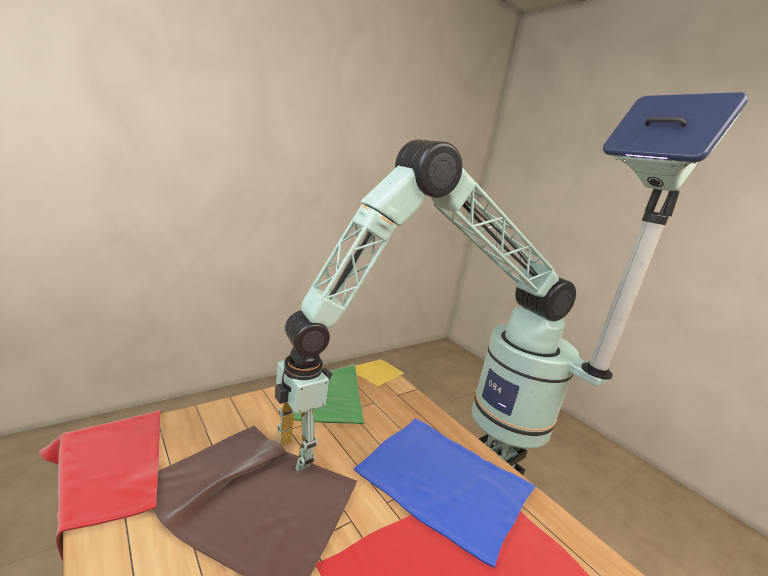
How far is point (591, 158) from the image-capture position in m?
2.547

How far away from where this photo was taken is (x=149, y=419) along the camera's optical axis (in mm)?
1058

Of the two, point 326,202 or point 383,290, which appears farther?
point 383,290

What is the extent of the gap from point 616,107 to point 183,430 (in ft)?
9.259

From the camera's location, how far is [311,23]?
6.654ft

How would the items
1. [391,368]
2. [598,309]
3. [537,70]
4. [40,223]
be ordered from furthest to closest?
[537,70]
[598,309]
[40,223]
[391,368]

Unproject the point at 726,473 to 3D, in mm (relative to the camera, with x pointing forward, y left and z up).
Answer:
(2121, -1859, -1007)

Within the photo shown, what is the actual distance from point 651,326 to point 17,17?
3321 millimetres

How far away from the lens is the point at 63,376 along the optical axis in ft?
6.302

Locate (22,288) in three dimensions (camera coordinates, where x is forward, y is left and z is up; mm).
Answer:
(1709, 1581, -2)

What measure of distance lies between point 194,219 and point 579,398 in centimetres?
270.0

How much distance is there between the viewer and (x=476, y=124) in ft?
9.741

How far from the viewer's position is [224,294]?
7.418 ft

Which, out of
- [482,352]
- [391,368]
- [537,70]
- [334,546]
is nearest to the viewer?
[334,546]

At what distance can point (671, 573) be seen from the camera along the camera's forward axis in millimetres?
1726

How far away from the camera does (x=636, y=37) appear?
2296 millimetres

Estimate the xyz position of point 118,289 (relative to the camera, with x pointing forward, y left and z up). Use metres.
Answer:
(1.930, 1.311, -0.007)

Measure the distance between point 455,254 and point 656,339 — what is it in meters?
1.557

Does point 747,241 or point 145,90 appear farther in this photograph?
point 747,241

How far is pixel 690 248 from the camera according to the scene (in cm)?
217.0

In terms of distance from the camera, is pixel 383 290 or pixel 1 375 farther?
pixel 383 290

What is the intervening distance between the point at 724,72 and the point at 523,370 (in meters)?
2.027

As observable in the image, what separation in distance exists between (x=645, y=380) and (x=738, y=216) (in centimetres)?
103.6
